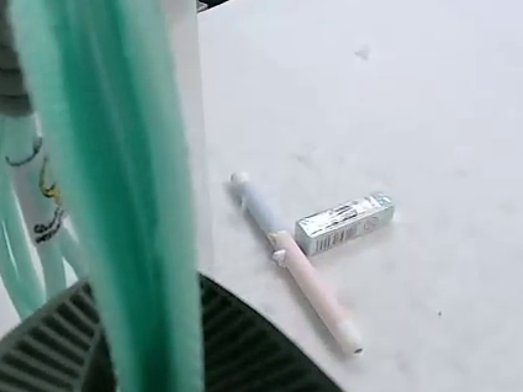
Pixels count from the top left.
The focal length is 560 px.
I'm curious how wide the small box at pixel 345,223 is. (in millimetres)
21 mm
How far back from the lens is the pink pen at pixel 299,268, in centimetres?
30.7 cm
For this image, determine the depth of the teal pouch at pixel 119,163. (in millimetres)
88 mm
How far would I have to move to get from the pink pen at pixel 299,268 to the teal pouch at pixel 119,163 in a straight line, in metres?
0.239 m
